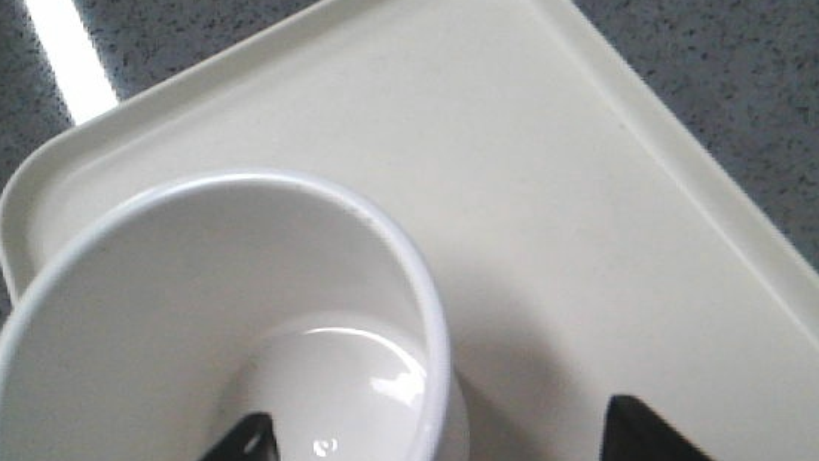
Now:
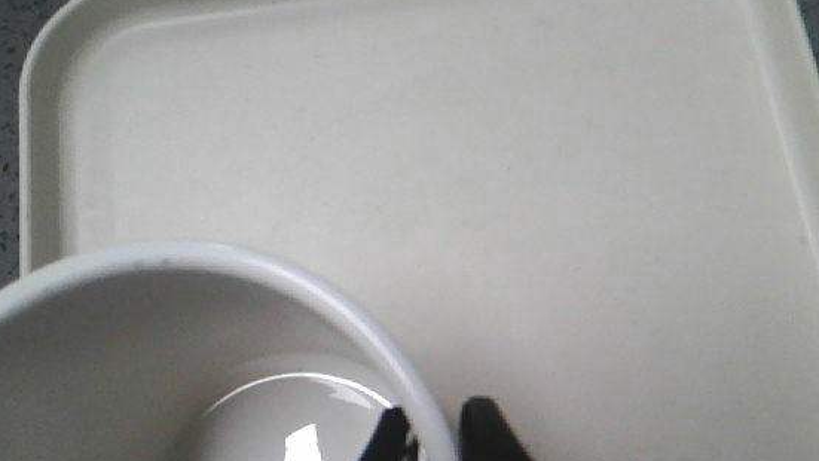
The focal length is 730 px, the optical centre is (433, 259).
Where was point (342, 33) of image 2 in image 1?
[232, 119]
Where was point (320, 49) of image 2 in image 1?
[219, 136]
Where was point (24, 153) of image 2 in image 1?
[12, 285]
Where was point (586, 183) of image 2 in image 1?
[451, 151]
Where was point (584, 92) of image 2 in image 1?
[426, 92]
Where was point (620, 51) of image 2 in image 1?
[441, 55]
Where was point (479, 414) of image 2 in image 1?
on the gripper
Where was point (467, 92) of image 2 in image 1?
[340, 124]
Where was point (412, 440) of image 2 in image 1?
on the gripper
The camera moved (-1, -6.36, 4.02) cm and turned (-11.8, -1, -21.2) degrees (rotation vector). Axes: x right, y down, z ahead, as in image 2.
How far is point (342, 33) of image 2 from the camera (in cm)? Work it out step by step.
Match in image 1: (232, 119)
Lens distortion: small
Without the rotation = (232, 119) rotated by (11.8, 1, 21.2) degrees = (329, -109)
Parallax in y = -109 - 33 = -142 px
Pixels from centre = -109 - 259 = -368 px
Depth = (focal length · move down - pixels from centre · move ahead) / parallax = (730 · (-6.36) - (-368) · 4.02) / (-142) = (-4642.8 - (-1479.36)) / (-142) = -3163.44 / (-142) = 22.3 cm
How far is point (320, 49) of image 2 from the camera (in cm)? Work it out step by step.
Match in image 1: (219, 136)
Lens distortion: small
Without the rotation = (219, 136) rotated by (11.8, 1, 21.2) degrees = (310, -96)
Parallax in y = -96 - 49 = -145 px
Pixels from centre = -96 - 259 = -355 px
Depth = (focal length · move down - pixels from centre · move ahead) / parallax = (730 · (-6.36) - (-355) · 4.02) / (-145) = (-4642.8 - (-1427.1)) / (-145) = -3215.7 / (-145) = 22.2 cm
